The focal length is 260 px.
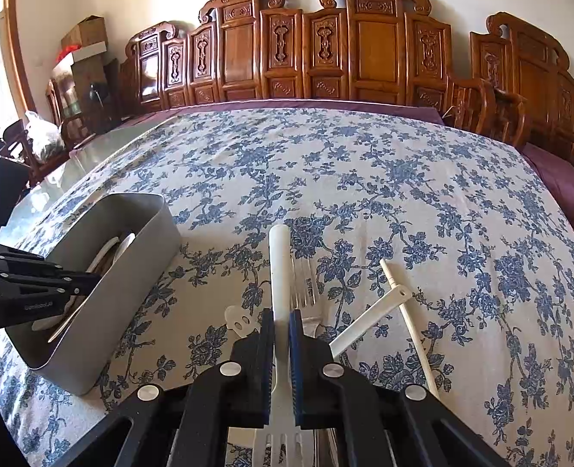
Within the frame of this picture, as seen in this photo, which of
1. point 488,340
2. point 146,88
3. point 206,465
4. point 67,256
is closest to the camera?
point 206,465

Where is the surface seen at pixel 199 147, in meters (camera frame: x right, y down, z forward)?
(-0.167, -0.169, 0.475)

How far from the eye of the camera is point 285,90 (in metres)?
1.195

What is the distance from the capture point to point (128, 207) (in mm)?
276

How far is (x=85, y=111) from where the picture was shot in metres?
1.320

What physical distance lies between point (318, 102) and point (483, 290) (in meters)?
1.108

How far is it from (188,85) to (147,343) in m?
1.609

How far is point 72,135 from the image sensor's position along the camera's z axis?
4.154 feet

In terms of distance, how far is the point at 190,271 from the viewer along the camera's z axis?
0.784 ft

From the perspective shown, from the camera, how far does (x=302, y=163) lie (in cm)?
38.2

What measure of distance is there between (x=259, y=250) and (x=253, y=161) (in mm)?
197

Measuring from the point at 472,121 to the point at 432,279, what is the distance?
0.713 meters

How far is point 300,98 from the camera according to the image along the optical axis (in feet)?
3.907

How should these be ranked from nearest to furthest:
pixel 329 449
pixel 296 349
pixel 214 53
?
pixel 296 349
pixel 329 449
pixel 214 53

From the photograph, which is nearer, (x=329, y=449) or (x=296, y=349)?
(x=296, y=349)

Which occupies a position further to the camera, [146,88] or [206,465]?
[146,88]

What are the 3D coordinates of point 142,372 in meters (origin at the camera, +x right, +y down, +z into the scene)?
(-0.112, 0.106, 0.161)

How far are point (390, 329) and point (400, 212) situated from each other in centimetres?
14.8

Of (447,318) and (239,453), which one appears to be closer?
(239,453)

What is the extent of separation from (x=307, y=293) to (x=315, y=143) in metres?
0.304

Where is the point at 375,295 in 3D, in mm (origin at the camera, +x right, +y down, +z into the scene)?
(72, 50, 202)

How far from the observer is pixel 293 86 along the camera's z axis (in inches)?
46.14

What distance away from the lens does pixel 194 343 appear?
7.15 inches
